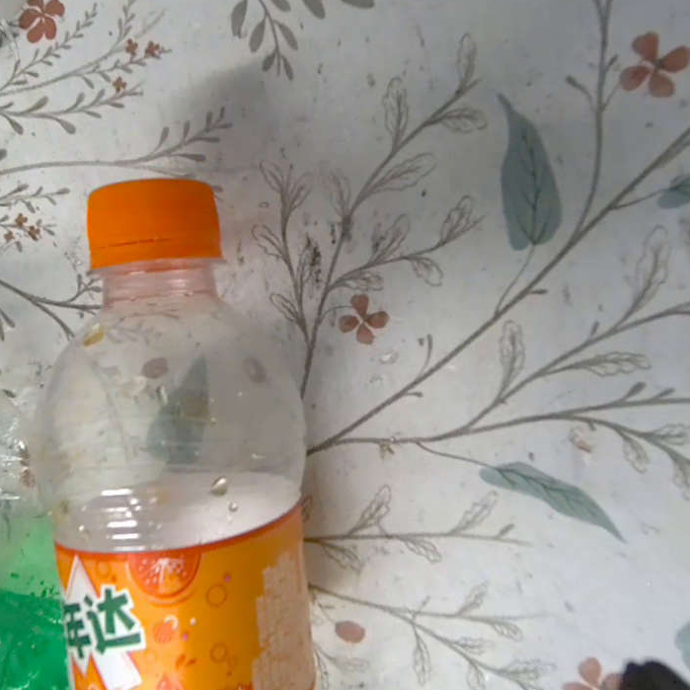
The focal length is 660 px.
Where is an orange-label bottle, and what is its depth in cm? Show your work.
Pixel: (187, 627)
Endpoints: (70, 656), (309, 633)
Span in pixels = √((309 - 70)² + (656 - 633)²) = 240 px
Real span ≈ 5.0 cm
Distance = focal length · real span / span in pixels = 660 · 5.0 / 240 = 13.8 cm
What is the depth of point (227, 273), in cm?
18.6
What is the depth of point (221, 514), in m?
0.13
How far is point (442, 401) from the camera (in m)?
0.17
